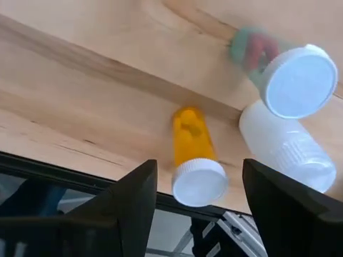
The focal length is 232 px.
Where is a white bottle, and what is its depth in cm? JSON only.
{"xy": [287, 150], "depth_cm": 11.8}
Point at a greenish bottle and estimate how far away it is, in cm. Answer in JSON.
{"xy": [284, 71], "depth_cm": 8.2}
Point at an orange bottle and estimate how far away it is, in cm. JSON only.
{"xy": [192, 142], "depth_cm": 12.8}
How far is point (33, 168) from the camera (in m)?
0.173
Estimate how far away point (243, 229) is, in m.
0.216
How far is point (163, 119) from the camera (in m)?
0.161
